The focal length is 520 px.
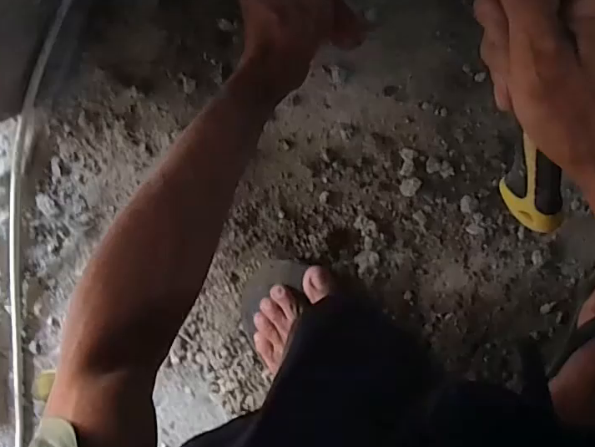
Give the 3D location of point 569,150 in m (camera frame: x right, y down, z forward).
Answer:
(0.107, -0.030, 0.182)

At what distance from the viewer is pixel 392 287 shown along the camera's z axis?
1.838 ft

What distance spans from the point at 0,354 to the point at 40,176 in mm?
266

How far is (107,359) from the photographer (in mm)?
271

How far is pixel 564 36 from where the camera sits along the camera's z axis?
0.515 ft

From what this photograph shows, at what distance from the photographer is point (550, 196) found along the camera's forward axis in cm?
27.8

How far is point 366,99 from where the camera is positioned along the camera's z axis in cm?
51.4

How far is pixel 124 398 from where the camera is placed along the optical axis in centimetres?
25.7

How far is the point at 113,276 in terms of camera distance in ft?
0.947

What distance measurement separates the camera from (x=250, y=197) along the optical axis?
545mm

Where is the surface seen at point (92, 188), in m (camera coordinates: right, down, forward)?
(-0.230, -0.041, 0.548)

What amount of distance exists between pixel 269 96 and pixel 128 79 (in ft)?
0.734

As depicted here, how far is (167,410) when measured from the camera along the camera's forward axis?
2.041 feet

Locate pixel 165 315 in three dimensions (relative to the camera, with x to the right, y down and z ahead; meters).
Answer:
(-0.081, 0.056, 0.306)
